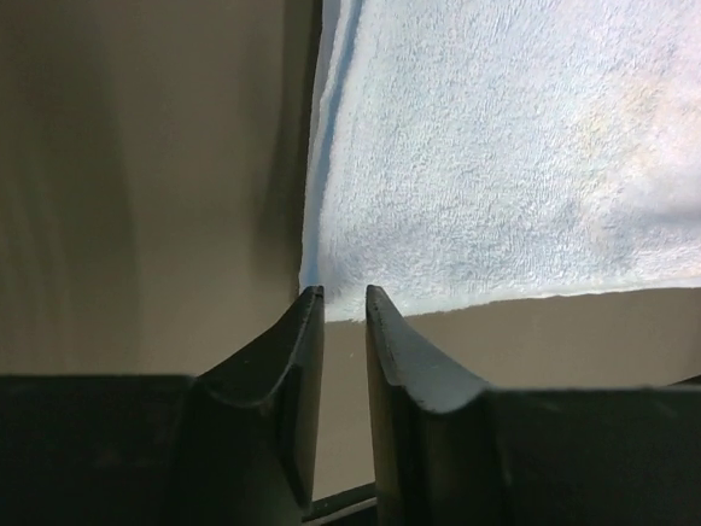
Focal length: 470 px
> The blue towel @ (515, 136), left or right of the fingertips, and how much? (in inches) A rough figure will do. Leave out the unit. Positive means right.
3
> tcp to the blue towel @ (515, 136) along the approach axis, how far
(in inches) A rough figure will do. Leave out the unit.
3
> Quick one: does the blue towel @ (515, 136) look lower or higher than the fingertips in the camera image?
higher
